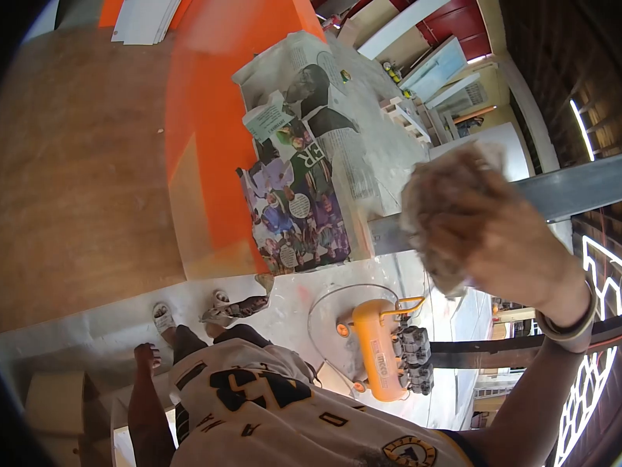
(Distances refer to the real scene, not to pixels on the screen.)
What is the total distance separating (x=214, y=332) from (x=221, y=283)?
30.6 centimetres

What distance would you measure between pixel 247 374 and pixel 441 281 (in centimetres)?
36.6

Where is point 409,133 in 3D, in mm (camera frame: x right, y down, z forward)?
(1660, -1722, 3587)

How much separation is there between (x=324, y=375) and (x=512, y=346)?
152.7 cm

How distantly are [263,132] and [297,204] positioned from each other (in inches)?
5.15

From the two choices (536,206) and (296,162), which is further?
(296,162)

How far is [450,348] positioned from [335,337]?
1024mm

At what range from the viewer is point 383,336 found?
1.579 meters

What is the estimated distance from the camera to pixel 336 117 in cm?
31.9

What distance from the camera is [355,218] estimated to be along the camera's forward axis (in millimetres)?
320

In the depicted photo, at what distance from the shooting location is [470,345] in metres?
1.508

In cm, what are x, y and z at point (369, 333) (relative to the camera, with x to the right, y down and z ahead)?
(41.7, 73.7, 160.9)

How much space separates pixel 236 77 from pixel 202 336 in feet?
3.922

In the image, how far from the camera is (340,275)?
6.387 ft

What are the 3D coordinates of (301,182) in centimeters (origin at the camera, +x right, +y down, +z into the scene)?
(-1.6, -8.0, 36.9)

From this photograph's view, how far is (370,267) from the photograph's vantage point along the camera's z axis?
7.234 feet

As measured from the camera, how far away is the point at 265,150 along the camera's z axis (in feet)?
1.212

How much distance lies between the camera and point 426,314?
2.871 m

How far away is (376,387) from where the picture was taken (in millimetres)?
1603
